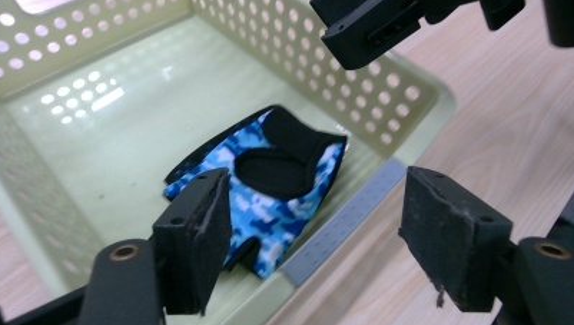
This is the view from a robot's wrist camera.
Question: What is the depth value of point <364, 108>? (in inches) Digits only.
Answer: 9

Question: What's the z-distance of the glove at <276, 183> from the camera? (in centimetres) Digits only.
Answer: 20

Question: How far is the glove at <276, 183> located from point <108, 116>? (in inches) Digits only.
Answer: 6

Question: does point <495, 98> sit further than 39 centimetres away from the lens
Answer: No.

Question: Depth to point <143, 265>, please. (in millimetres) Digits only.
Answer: 63

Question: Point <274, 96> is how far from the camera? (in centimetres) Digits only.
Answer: 28

